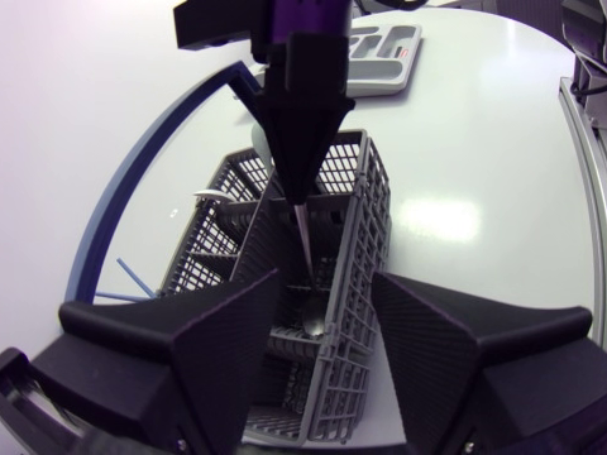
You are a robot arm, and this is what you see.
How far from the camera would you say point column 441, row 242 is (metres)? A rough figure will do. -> Approx. 0.26 metres
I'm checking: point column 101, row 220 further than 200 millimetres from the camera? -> No
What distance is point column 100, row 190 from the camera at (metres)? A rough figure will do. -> Approx. 0.59 metres
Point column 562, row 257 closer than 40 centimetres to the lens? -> Yes
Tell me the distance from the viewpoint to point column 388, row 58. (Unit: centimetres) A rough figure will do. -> Approx. 42 centimetres
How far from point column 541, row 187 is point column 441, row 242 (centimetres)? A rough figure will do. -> Approx. 14 centimetres
